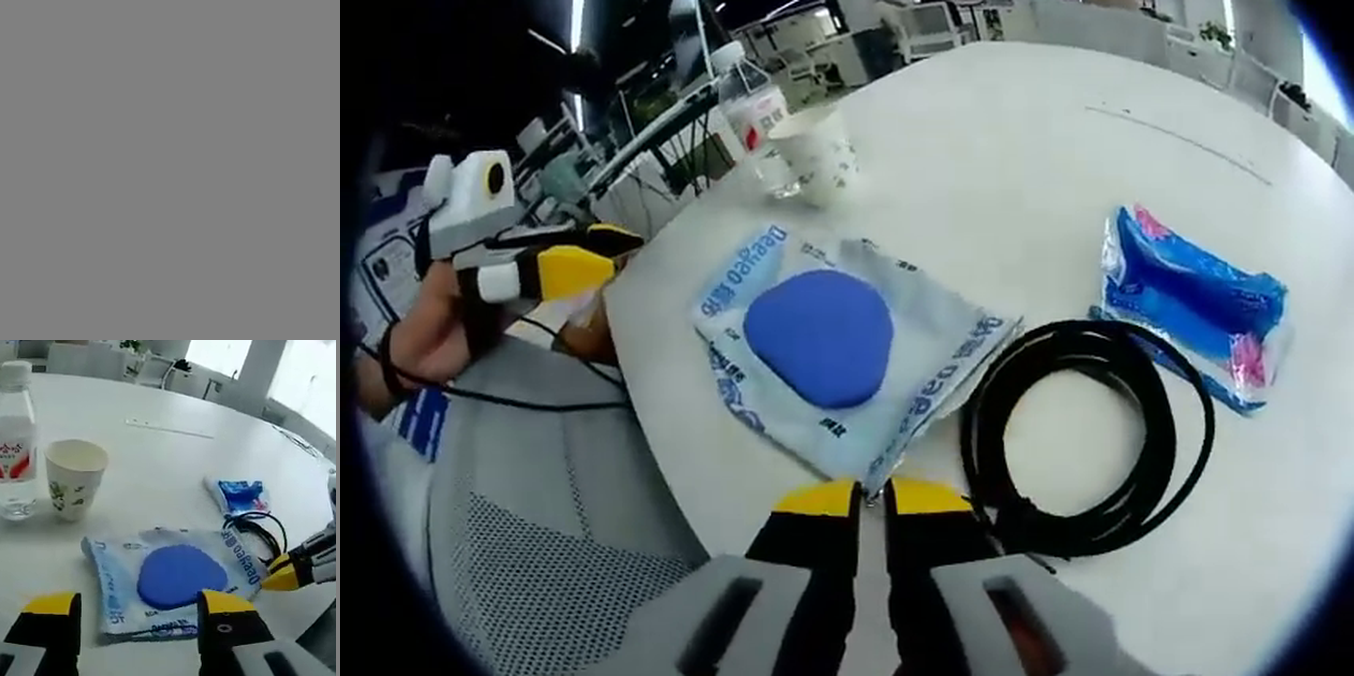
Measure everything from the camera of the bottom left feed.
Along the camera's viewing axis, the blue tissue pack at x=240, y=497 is 39 cm out.
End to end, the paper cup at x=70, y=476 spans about 10 cm.
